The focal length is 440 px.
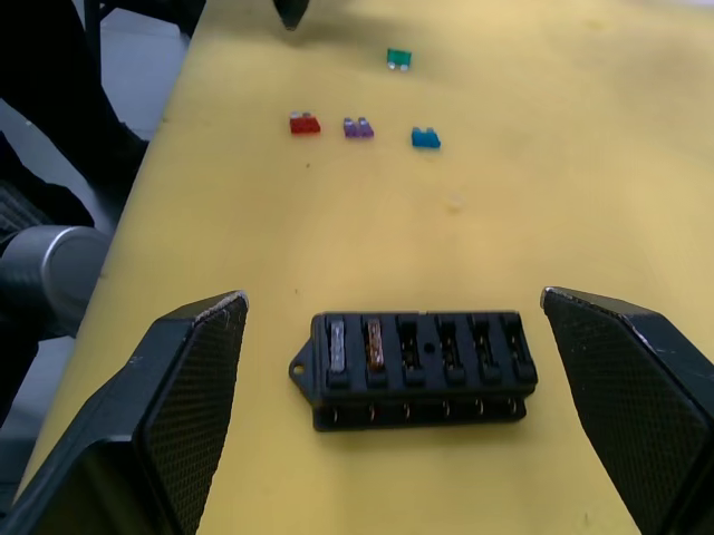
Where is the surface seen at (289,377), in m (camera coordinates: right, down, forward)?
(-0.030, 0.051, 0.194)

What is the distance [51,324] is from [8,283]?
0.044 m

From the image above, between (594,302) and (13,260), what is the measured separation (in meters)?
0.390

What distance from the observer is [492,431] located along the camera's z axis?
193mm

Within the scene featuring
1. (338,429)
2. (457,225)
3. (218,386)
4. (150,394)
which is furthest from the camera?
(457,225)

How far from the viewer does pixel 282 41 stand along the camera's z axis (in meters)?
0.330

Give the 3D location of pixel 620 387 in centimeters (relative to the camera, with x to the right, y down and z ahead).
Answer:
(4.6, 2.2, 7.5)

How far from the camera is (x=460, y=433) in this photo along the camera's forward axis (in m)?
0.191

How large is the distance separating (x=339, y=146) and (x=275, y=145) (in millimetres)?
41

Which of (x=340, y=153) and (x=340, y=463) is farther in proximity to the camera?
(x=340, y=153)

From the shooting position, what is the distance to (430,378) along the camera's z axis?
17.1 centimetres

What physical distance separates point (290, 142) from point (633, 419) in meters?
0.243

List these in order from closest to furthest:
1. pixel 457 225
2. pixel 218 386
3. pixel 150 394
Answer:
pixel 150 394
pixel 218 386
pixel 457 225

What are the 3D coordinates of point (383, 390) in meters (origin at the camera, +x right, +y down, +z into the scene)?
(0.010, 0.048, 0.165)

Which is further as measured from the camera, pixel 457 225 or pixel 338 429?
pixel 457 225

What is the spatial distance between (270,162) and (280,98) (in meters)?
0.061

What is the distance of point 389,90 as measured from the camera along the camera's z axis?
1.037ft

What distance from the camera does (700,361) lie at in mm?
66

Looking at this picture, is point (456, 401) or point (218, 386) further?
point (456, 401)

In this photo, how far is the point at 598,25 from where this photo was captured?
409 millimetres

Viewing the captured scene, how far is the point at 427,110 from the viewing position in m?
0.310

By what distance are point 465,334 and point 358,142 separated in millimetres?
154

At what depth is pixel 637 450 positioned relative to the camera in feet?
0.233
